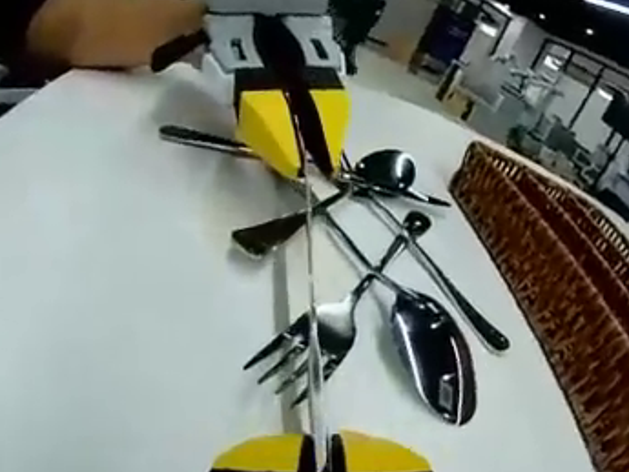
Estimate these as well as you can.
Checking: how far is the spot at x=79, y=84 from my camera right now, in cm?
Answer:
Maybe 28.1 cm.
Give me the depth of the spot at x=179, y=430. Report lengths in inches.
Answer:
Around 4.5 in.
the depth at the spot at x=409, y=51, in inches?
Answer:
Roughly 205.8 in.
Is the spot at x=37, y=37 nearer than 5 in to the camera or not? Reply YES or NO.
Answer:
NO
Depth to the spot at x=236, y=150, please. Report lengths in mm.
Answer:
Looks like 263 mm.
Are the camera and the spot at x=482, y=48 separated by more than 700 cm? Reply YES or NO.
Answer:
NO
